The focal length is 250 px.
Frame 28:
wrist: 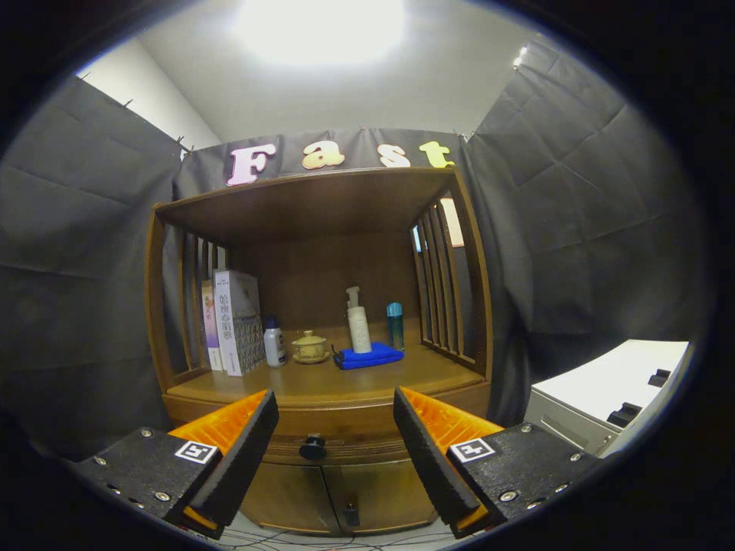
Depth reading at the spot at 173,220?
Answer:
Estimated at 37.4 cm.
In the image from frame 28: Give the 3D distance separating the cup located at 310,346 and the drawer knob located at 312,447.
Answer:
The distance is about 28.5 cm.
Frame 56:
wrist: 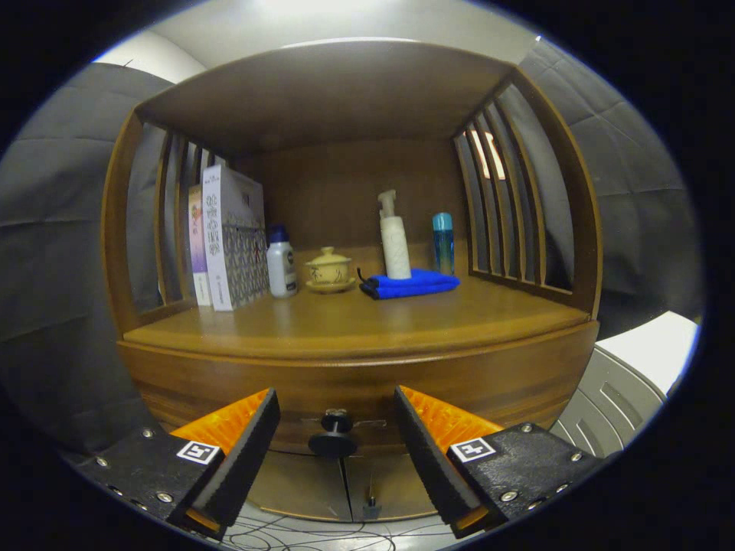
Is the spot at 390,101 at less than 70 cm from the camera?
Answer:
yes
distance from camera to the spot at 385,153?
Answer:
Estimated at 49.6 cm.
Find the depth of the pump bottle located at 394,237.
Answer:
Estimated at 43.6 cm.
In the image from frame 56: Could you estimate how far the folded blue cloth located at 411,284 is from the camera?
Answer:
Approximately 36.3 cm.
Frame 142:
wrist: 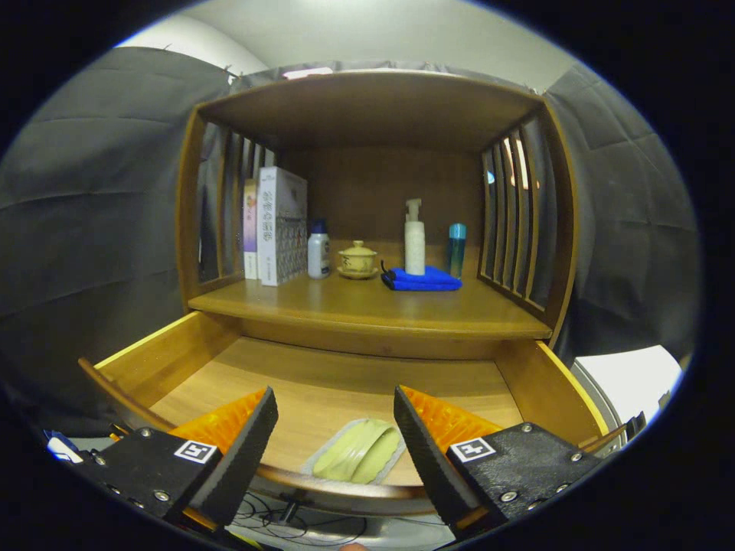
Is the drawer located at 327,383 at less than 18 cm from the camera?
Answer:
no
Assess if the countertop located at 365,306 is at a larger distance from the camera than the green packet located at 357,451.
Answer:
yes
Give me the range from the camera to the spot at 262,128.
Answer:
Close to 39.4 cm.
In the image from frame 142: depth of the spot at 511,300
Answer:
The camera is 38.8 cm from the spot at 511,300.
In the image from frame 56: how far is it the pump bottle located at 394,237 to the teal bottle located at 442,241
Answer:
Approximately 8.6 cm.
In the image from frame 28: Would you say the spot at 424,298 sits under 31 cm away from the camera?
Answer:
no
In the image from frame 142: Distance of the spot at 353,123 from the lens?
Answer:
Around 41.4 cm.
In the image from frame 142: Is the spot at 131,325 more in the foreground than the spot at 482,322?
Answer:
no
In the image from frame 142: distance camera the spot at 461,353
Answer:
Estimated at 38.0 cm.
